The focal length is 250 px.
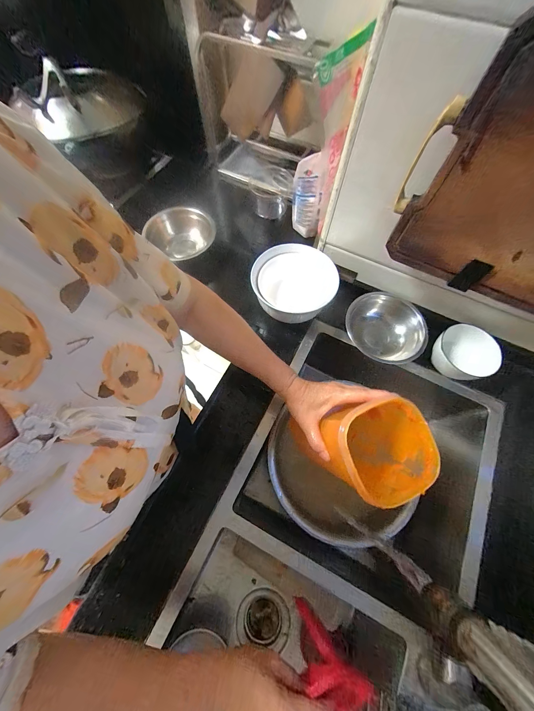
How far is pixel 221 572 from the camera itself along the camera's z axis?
54.0cm

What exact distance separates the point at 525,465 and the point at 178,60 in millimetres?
1252

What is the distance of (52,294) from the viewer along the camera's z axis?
0.194 m

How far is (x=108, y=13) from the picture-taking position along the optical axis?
65.5 centimetres

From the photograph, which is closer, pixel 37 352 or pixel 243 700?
pixel 37 352

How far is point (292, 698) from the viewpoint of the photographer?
0.904 ft

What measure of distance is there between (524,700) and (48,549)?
326 millimetres

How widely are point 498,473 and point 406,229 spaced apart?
1.713ft

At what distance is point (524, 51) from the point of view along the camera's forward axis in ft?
0.687

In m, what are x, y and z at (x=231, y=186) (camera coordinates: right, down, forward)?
(-0.113, -0.537, 0.794)

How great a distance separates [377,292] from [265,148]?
0.572 metres

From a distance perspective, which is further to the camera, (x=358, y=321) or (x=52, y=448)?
(x=358, y=321)

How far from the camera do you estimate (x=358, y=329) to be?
0.548 meters

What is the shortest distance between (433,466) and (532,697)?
180mm

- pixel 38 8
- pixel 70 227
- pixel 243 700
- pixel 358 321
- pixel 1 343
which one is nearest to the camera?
pixel 1 343

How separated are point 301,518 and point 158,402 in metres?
0.427

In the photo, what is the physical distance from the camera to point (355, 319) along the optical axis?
1.786ft

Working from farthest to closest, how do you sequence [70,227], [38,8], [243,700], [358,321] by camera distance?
[38,8], [358,321], [243,700], [70,227]

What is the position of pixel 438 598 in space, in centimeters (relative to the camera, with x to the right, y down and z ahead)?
(13.3, 18.9, 19.4)

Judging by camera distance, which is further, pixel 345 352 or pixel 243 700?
pixel 345 352

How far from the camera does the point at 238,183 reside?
0.768 meters

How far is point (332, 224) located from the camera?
527 mm

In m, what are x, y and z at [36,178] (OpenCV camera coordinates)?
(-0.166, -0.128, 0.180)
